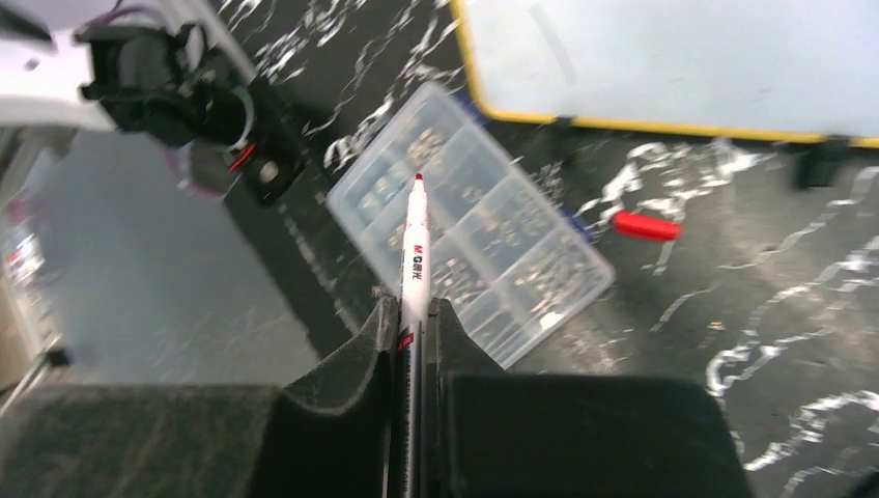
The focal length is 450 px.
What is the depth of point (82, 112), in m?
0.353
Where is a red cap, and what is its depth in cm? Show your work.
Position in the image: (635, 225)
Endpoints: (612, 220), (678, 235)
Apparent size = sqrt((678 - 612)**2 + (235 - 220)**2) = 68 px
Actual size ~ 4.3 cm
Depth = focal length * actual size / apparent size = 450 * 4.3 / 68 = 28.5 cm
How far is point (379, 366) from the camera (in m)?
0.087
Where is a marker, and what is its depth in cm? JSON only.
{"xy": [413, 296], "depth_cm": 14.2}
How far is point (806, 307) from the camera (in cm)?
27.1
